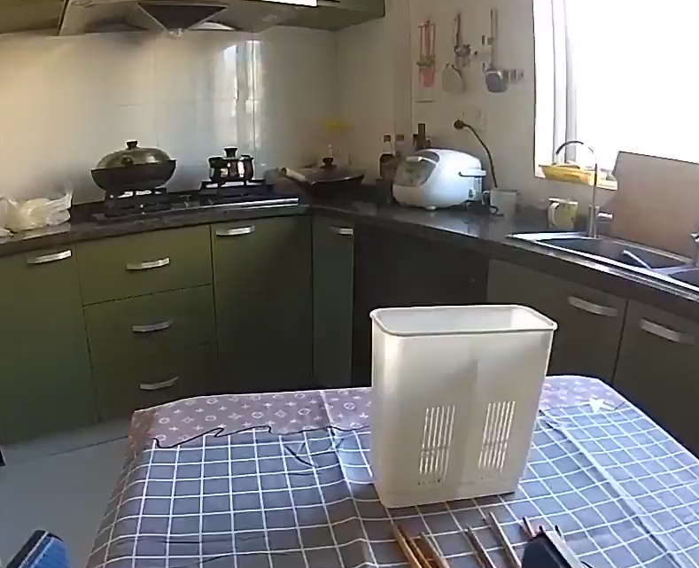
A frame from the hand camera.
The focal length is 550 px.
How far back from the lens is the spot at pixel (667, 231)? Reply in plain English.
1.38 meters or so.
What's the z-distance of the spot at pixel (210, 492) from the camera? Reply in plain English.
I'd estimate 0.45 meters.
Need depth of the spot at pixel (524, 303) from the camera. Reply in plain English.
About 1.26 meters from the camera.
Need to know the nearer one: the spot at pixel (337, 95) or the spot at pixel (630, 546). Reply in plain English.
Going with the spot at pixel (630, 546).
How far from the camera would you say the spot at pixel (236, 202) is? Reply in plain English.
The camera is 1.98 meters from the spot at pixel (236, 202).
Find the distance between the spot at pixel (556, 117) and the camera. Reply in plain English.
1.83 meters or so.
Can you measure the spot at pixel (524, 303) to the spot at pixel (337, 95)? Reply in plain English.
About 1.72 meters, straight-line.
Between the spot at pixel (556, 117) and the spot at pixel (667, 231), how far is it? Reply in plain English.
Estimated: 0.65 meters.
